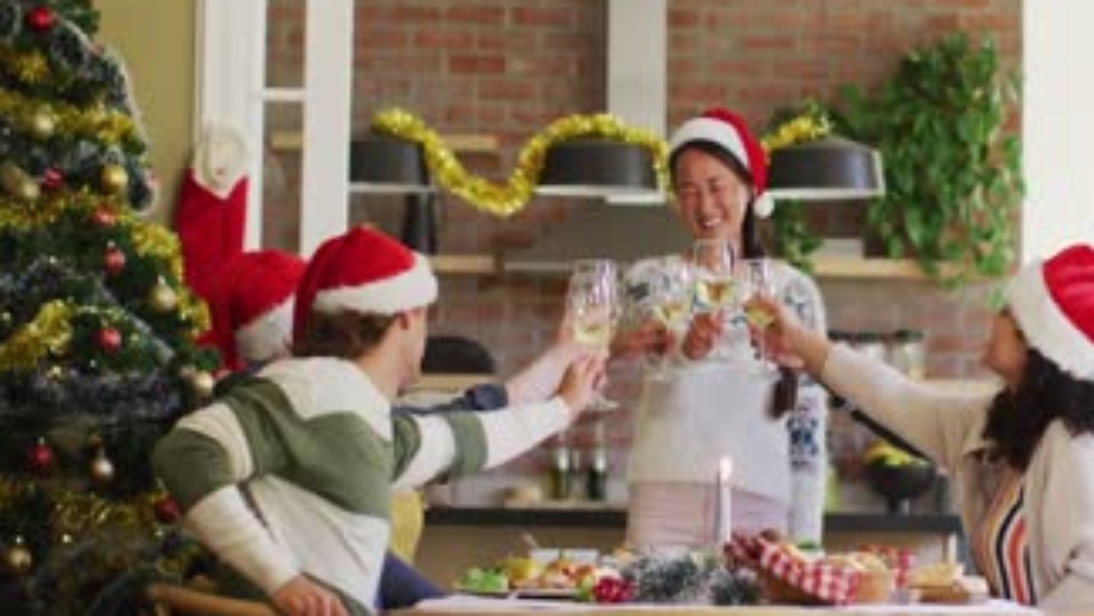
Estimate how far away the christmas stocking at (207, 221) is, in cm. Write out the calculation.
Opposite edges: (213, 122), (203, 299)
True span: about 36.7 cm
Apparent span = sqrt((213 - 203)^2 + (299 - 122)^2) = 177 px
Focal length: about 2510 px
Distance = focal length * true span / apparent span = 2510 * 36.7 / 177 = 520.4 cm
